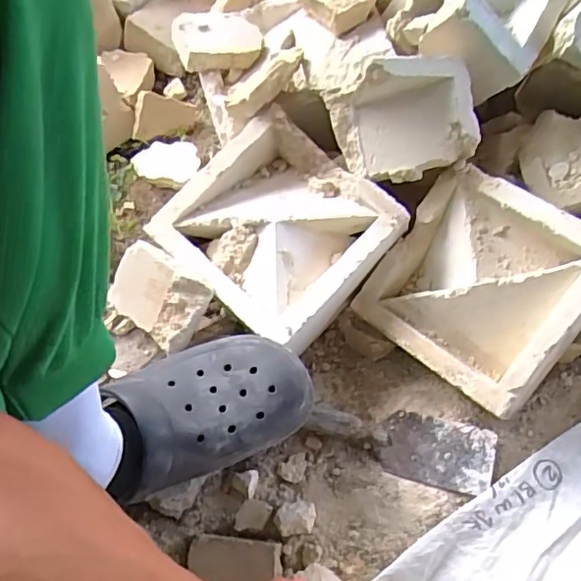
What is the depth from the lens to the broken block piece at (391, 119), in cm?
57.4
